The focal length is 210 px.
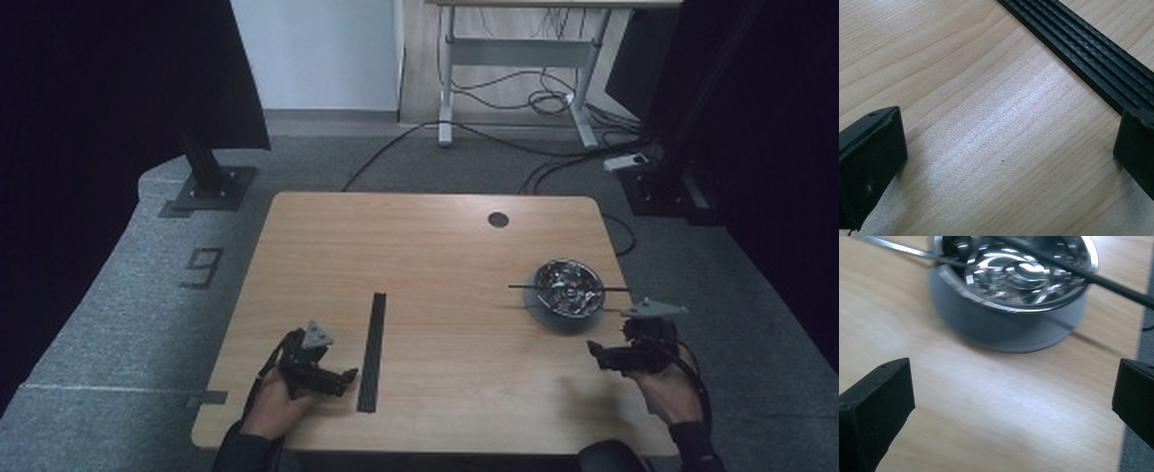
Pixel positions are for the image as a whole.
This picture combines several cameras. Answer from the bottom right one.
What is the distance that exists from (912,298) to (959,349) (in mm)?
70

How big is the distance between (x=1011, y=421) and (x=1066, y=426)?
4.4cm

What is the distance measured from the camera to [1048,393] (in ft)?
0.583

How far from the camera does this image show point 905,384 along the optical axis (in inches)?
3.11

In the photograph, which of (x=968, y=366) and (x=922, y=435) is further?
(x=968, y=366)

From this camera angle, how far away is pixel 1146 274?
25.4cm

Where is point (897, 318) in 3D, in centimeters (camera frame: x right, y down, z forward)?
(-8.8, -3.2, 18.9)

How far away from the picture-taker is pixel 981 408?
0.166 m

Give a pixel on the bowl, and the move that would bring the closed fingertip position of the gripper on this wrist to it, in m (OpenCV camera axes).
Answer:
(1016,269), offset (0.013, -0.089, 0.097)

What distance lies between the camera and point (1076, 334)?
20.5cm

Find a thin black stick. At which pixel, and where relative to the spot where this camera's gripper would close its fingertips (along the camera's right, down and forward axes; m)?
(1080, 275), offset (0.057, -0.066, 0.051)

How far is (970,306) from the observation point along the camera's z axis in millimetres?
199

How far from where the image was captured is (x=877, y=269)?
8.21 inches

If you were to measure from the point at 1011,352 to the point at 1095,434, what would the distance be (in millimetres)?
94

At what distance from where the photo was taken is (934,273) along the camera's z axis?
0.693 ft

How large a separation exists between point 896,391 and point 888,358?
114 millimetres

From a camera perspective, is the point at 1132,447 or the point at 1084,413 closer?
the point at 1084,413

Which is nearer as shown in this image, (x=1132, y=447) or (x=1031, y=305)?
(x=1031, y=305)

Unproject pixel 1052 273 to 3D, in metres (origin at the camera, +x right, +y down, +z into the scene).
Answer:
(0.054, -0.079, 0.210)
